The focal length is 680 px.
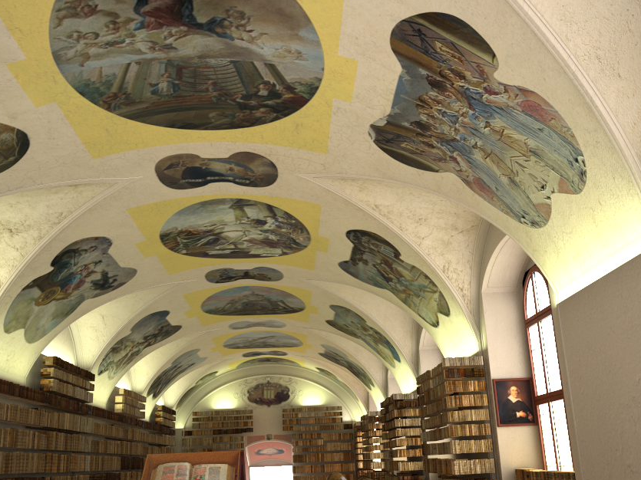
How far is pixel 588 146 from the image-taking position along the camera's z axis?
821cm

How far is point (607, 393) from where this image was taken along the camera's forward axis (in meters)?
8.95

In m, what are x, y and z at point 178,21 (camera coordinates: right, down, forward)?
(-1.90, -2.92, 9.19)

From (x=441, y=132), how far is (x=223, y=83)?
11.3 feet

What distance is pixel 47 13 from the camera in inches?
341

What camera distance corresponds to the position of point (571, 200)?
30.0ft

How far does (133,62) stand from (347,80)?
3127 mm

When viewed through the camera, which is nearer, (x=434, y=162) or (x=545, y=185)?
(x=545, y=185)

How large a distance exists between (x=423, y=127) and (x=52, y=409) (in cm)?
1479

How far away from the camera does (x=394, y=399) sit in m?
22.2

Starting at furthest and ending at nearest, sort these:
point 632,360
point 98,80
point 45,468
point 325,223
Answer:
1. point 45,468
2. point 325,223
3. point 98,80
4. point 632,360

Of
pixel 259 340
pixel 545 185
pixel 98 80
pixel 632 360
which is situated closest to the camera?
pixel 632 360

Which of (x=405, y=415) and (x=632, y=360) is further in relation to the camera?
(x=405, y=415)

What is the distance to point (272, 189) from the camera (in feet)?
48.0

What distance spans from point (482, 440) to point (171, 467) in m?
7.53

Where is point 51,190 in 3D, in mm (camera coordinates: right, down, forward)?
(-5164, -949, 13164)

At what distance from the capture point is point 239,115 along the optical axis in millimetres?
11627

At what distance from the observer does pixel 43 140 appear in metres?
11.3

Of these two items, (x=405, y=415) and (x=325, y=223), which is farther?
(x=405, y=415)

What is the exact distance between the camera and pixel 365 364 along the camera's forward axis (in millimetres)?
29946

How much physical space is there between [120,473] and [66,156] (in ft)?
53.7

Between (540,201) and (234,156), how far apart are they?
19.6 feet

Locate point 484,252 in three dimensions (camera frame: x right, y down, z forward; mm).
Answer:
(3571, 277, 14760)
